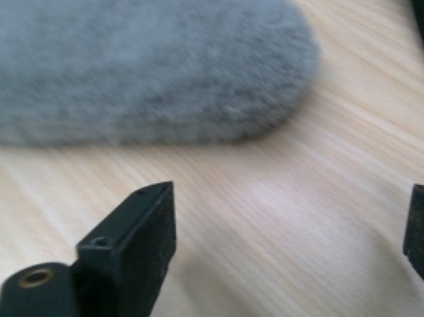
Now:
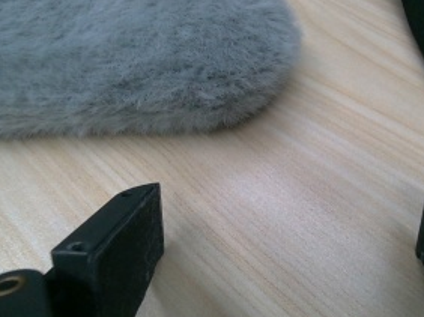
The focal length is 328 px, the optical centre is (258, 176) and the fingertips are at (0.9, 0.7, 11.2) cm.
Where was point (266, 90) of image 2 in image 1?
[288, 104]
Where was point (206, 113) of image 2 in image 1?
[232, 125]
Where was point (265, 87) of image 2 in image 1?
[286, 102]
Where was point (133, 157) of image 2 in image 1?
[161, 164]
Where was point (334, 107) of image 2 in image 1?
[350, 118]
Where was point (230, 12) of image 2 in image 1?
[255, 32]
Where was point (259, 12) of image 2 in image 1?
[281, 31]
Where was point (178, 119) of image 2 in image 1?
[205, 130]
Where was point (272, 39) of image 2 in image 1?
[294, 57]
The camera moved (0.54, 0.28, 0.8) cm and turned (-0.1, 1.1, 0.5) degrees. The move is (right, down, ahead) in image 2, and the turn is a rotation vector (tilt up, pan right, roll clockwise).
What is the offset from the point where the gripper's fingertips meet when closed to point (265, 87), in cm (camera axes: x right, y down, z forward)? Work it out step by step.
Same point in image 1: (286, 102)
Lens distortion: small
Corrected for the turn = (286, 102) rotated by (0.1, -1.1, -0.5) degrees = (279, 101)
Parallax in x = 279 − 265 = 14 px
Pixels from centre = 279 − 258 = 21 px
Depth = (focal length × move right − pixels from centre × move ahead) / parallax = (328 × 0.54 − 21 × 0.8) / 14 = (177.12 − 16.8) / 14 = 160.32 / 14 = 11.5 cm
Right of the camera = (x − centre x) × depth / focal length = (265 − 258) × 11.5 / 328 = 0.2 cm
Down from the camera = (y − centre y) × depth / focal length = (87 − 176) × 11.5 / 328 = -3.1 cm
Offset = (right, down, depth) − fingertips = (0.2, -3.1, 11.5) − (0.9, 0.7, 11.2) = (-0.7, -3.8, 0.3) cm
Would closing now pinch that exact spot? no
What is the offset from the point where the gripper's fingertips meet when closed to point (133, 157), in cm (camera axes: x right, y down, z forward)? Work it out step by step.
Same point in image 1: (161, 164)
Lens distortion: small
Corrected for the turn = (161, 164) rotated by (0.1, -1.1, -0.5) degrees = (154, 164)
Parallax in x = 154 − 133 = 21 px
Pixels from centre = 154 − 258 = -104 px
Depth = (focal length × move right − pixels from centre × move ahead) / parallax = (328 × 0.54 − (-104) × 0.8) / 21 = (177.12 − (-83.2)) / 21 = 260.32 / 21 = 12.4 cm
Right of the camera = (x − centre x) × depth / focal length = (133 − 258) × 12.4 / 328 = -4.7 cm
Down from the camera = (y − centre y) × depth / focal length = (157 − 176) × 12.4 / 328 = -0.7 cm
Offset = (right, down, depth) − fingertips = (-4.7, -0.7, 12.4) − (0.9, 0.7, 11.2) = (-5.6, -1.4, 1.2) cm
Would closing now pinch that exact spot? no
